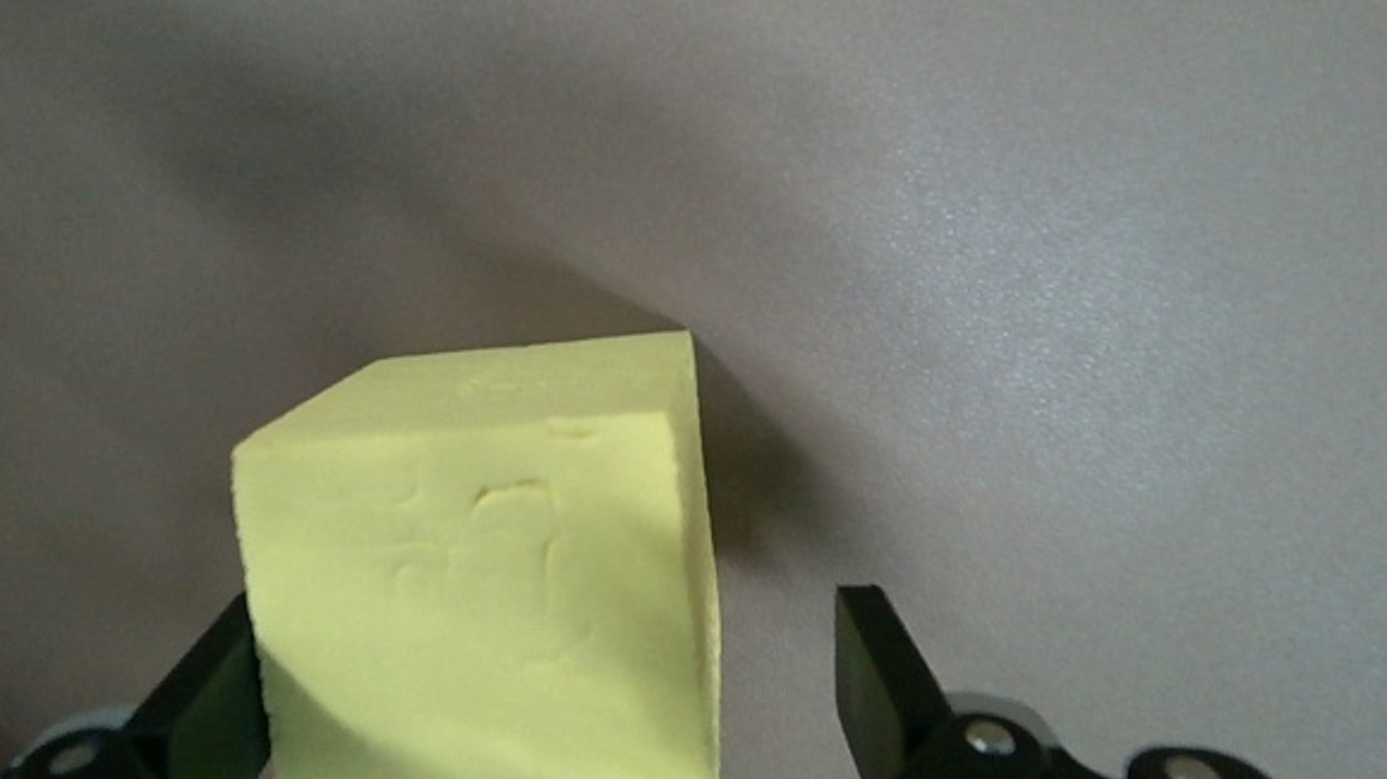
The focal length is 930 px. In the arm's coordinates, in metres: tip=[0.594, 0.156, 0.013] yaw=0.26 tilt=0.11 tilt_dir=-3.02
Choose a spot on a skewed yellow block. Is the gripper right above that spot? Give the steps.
Skewed yellow block: pixel (473, 528)
Where the gripper would land: (564, 600)
Error right in the picture ~ -0.005 m
Error up in the picture ~ 0.029 m
Picture right, in the arm's axes = (cos(yaw), sin(yaw)) = (cos(0.26), sin(0.26)) = (0.966, 0.257)
Picture up, in the arm's axes = (-sin(yaw), cos(yaw)) = (-0.257, 0.966)
Move = error right * picture right + error up * picture up = -0.005 * (0.966, 0.257) + 0.029 * (-0.257, 0.966) = (-0.012, 0.027) m
New position = tip + move = (0.594, 0.156) + (-0.012, 0.027) = (0.582, 0.183) m
Distance to move = sqrt((-0.012)**2 + 0.027**2) = 0.030 m
Lined up (within 0.02 m)? 0.030 >= 0.02, so no
